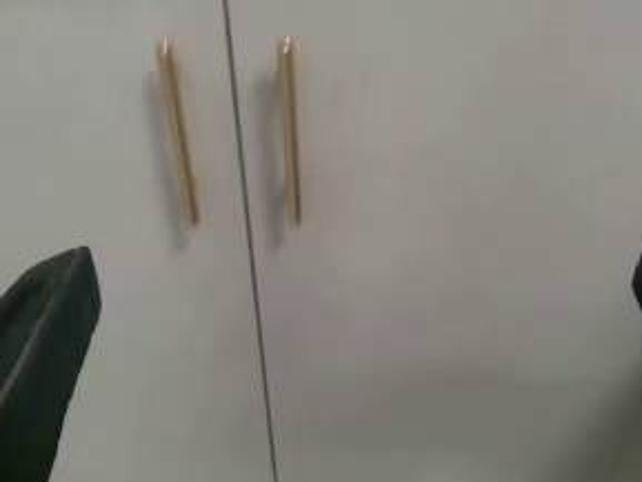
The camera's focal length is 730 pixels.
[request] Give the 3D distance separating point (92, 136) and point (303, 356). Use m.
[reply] 0.280 metres
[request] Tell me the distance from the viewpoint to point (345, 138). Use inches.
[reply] 21.3 inches
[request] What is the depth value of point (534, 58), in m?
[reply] 0.511 metres
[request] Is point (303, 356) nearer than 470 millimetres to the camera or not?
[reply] No
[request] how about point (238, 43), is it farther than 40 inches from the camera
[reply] No
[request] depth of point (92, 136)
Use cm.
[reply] 52.8 centimetres
